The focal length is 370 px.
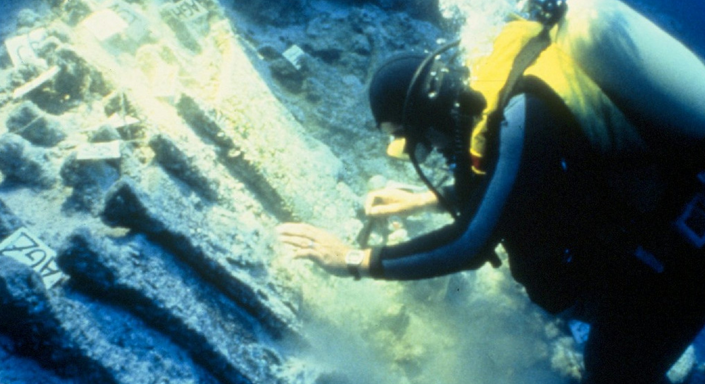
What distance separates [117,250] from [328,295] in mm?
1716

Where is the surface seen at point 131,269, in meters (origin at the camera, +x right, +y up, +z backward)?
(-1.24, -0.44, -2.10)

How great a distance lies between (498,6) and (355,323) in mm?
7812

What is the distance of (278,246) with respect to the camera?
3051mm

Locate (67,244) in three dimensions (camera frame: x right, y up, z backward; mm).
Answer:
(-1464, -271, -1934)

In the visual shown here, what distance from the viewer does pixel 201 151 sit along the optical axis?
125 inches

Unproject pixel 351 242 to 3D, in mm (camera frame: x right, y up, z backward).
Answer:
(-11, -483, -3562)

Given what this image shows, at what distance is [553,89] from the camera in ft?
5.94

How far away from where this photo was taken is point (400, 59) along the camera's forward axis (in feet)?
7.10

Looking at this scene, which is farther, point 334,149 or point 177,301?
point 334,149

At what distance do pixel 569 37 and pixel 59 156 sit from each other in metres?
4.21

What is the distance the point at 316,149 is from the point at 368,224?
1.54 m

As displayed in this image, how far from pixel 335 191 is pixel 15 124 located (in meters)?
3.16

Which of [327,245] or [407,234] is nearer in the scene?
[327,245]

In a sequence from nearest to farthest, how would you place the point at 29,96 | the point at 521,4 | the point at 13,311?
the point at 13,311, the point at 521,4, the point at 29,96

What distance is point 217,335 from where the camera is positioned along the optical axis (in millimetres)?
2269

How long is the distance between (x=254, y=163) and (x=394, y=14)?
18.1ft

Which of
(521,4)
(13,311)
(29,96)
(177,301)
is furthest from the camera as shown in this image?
(29,96)

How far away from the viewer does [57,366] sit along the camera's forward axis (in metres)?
1.89

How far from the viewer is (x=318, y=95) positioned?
565 cm

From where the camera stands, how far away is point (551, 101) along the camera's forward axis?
1.81 meters

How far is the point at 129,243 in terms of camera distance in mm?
2200
